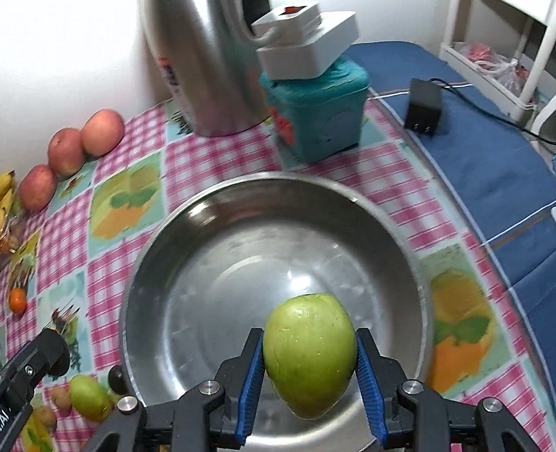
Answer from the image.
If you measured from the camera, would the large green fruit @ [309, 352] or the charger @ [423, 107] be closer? The large green fruit sits closer.
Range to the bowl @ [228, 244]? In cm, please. 23.8 cm or so.
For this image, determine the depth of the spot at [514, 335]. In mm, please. It's roughly 152 mm from the lens.
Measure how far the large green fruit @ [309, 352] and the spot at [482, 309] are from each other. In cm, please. ~17.6 cm
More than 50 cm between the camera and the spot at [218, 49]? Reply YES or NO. NO
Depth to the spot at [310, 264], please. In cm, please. The depth is 21.7 cm.
